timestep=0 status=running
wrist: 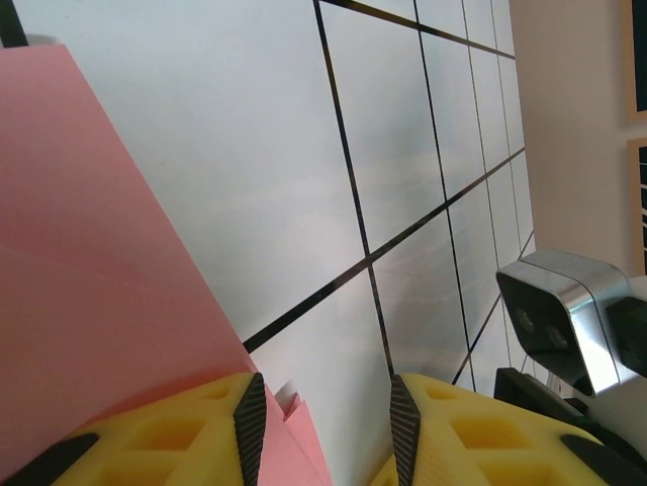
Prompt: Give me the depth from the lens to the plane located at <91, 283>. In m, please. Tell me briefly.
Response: 0.077 metres, roughly.

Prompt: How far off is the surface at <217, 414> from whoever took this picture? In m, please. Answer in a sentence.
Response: Its depth is about 0.071 metres.

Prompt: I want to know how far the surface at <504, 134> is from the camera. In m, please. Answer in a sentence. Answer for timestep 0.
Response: The depth is 0.383 metres.

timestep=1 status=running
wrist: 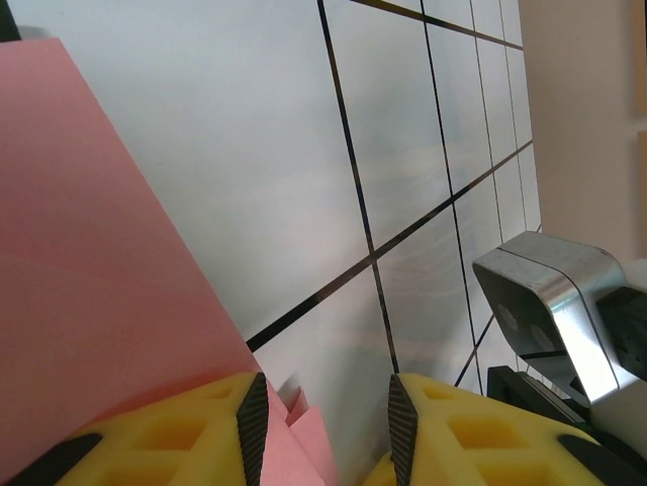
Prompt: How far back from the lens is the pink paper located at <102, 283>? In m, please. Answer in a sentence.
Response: Its depth is about 0.077 metres.

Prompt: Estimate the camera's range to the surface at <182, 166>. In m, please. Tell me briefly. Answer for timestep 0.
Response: Close to 0.094 metres.

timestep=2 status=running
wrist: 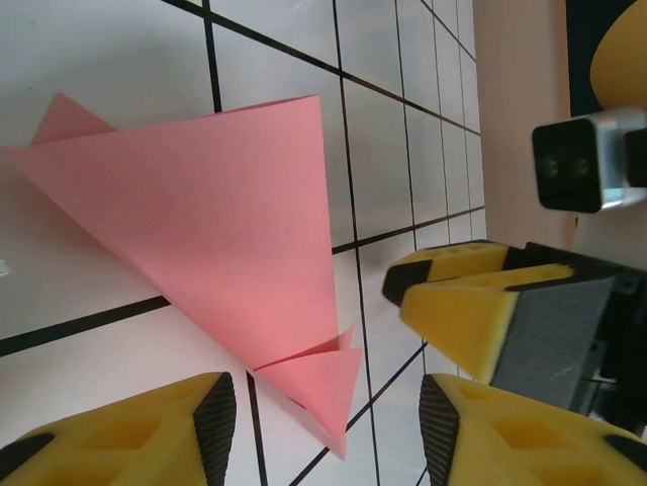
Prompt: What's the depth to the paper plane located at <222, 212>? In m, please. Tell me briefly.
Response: 0.126 metres.

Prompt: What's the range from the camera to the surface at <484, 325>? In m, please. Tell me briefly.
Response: Maybe 0.136 metres.

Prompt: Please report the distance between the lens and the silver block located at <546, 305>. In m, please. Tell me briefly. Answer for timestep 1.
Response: Estimated at 0.101 metres.

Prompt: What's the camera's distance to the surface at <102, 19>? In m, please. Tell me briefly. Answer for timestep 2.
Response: Approximately 0.115 metres.

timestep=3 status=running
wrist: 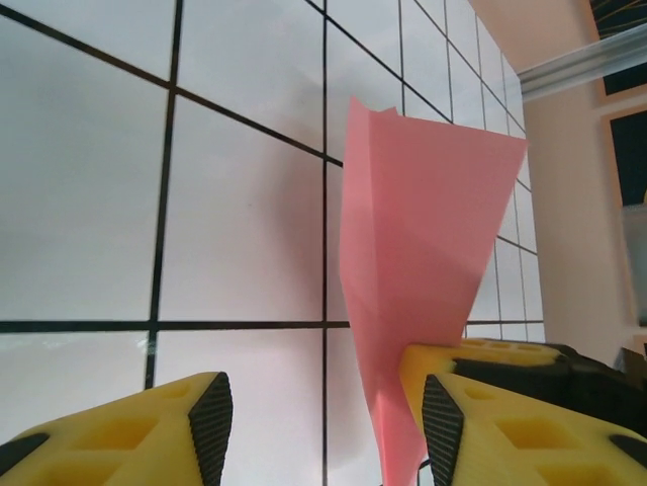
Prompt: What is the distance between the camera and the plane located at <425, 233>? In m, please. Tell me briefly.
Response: Estimated at 0.164 metres.

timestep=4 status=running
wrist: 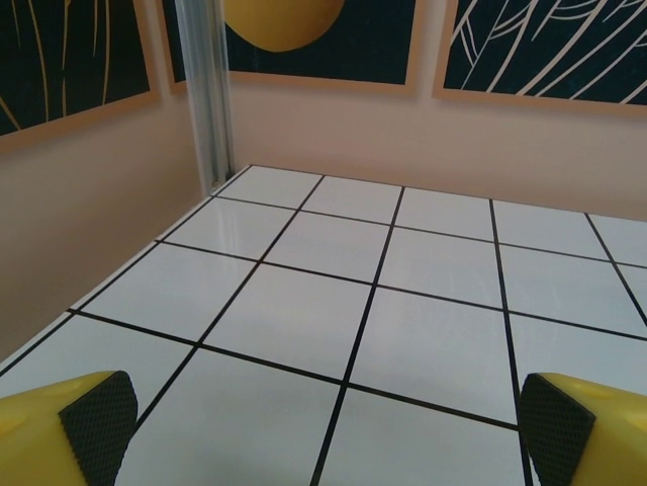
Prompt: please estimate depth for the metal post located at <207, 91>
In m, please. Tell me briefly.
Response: 0.472 metres or so.

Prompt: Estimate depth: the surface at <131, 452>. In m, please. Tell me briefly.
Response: 0.203 metres from the camera.

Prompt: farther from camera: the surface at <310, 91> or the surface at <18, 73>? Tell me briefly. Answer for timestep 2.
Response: the surface at <310, 91>

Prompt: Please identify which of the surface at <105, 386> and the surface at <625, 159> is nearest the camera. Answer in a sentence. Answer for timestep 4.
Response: It looks like the surface at <105, 386> is nearer.

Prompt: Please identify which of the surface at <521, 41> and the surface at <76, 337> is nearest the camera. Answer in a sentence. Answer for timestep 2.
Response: The surface at <76, 337> is closer to the camera.

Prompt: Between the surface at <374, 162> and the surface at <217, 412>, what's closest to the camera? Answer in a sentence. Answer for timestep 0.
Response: The surface at <217, 412> is nearer.

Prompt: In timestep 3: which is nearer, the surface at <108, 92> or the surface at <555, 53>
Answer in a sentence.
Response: It looks like the surface at <108, 92> is nearer.

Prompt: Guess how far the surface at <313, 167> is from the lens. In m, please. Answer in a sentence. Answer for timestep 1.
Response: Its depth is about 0.132 metres.

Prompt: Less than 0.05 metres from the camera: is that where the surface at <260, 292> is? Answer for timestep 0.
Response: Nope.

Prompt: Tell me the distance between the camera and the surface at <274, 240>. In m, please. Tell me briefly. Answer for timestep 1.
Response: 0.116 metres from the camera.

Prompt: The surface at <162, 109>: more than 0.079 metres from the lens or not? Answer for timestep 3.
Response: Yep.

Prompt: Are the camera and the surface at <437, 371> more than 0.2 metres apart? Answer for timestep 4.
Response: Yep.

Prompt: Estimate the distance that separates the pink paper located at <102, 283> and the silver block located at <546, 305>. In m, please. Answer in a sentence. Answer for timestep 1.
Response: My estimate is 0.103 metres.

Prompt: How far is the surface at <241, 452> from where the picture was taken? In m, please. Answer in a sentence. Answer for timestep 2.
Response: I'd say 0.156 metres.

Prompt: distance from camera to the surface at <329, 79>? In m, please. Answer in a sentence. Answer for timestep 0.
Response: It's roughly 0.145 metres from the lens.

